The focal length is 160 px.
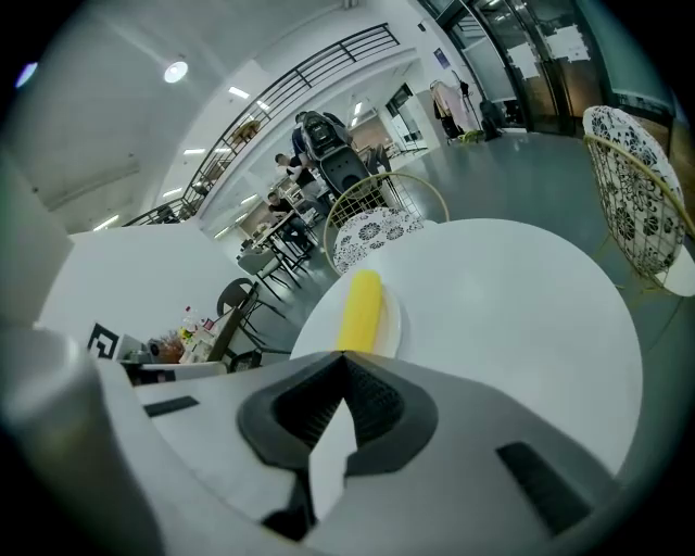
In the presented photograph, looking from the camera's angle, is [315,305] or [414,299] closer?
[414,299]

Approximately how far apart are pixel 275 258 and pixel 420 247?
2002 millimetres

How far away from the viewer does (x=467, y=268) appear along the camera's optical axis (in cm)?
22.1

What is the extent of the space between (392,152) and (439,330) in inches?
277.77

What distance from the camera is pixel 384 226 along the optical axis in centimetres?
73.6

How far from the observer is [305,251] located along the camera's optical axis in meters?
2.965

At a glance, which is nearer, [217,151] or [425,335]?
[425,335]

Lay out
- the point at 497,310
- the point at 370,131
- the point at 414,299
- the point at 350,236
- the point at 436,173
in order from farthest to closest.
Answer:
the point at 370,131 > the point at 436,173 > the point at 350,236 > the point at 414,299 > the point at 497,310

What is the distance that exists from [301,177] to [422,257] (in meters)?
3.180

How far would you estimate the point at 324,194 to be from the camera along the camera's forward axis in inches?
70.00

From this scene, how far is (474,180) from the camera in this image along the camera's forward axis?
5.589 feet

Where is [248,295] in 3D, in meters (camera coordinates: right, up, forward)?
(-1.235, -0.279, 1.881)

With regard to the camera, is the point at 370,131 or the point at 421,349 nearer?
the point at 421,349

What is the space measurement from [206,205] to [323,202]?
16.015 feet

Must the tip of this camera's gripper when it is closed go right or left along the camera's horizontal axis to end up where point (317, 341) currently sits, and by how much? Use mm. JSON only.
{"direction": "left", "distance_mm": 47}

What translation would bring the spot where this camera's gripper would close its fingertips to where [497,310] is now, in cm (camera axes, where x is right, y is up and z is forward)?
(19.2, 0.9, 5.1)

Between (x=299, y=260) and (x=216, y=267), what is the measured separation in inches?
71.62

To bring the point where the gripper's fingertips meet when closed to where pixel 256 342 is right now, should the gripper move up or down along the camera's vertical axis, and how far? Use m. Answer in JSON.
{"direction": "down", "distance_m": 0.425}

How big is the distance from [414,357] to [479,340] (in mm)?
81

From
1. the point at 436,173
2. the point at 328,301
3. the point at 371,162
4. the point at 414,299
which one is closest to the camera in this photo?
the point at 414,299

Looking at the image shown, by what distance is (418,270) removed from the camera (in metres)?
0.279

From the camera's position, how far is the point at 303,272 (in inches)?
98.45

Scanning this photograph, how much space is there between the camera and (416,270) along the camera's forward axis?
0.283 meters

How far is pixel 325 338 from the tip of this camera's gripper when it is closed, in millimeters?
197

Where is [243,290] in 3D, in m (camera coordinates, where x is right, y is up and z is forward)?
(-1.284, -0.210, 1.862)

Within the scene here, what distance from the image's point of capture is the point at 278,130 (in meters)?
3.158

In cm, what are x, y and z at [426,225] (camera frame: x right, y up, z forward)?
(33.0, 20.1, 62.9)
